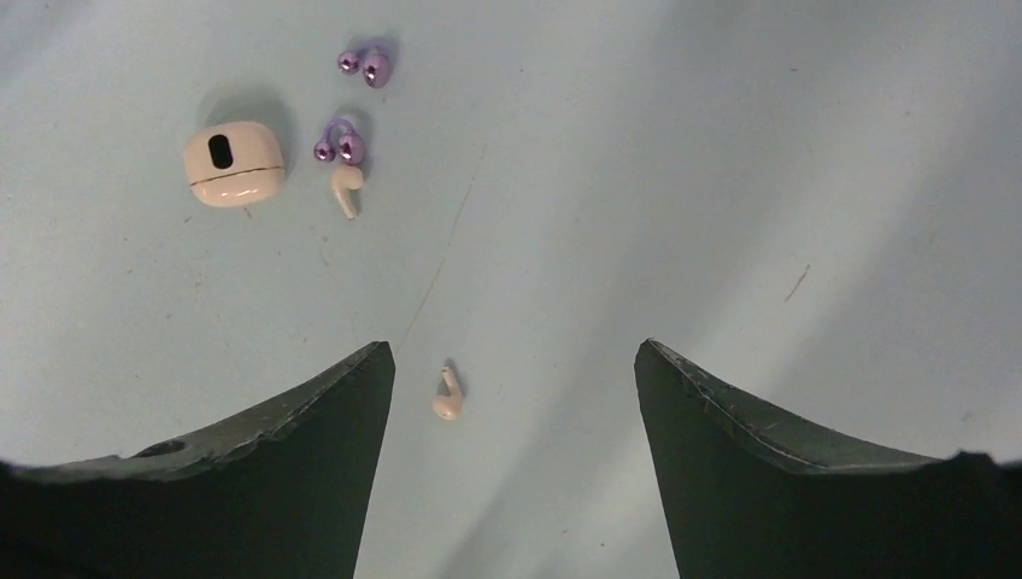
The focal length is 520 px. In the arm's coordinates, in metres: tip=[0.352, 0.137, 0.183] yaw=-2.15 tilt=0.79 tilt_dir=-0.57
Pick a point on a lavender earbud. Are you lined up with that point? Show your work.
Lavender earbud: at (350, 150)
Going straight down, the gripper lands at: (518, 294)
Offset right in the image ≈ -0.098 m
Offset up in the image ≈ 0.085 m
Image right, in the arm's axes = (cos(yaw), sin(yaw)) = (cos(-2.15), sin(-2.15)) = (-0.547, -0.837)
Image up, in the arm's axes = (-sin(yaw), cos(yaw)) = (0.837, -0.547)
Move = offset right * image right + offset up * image up = -0.098 * (-0.547, -0.837) + 0.085 * (0.837, -0.547) = (0.125, 0.036) m
Goal = tip + move = (0.352, 0.137) + (0.125, 0.036) = (0.477, 0.173) m
Length of the move = sqrt(0.125^2 + 0.036^2) = 0.130 m
Lined up (within 0.02 m)? 0.130 >= 0.02, so no
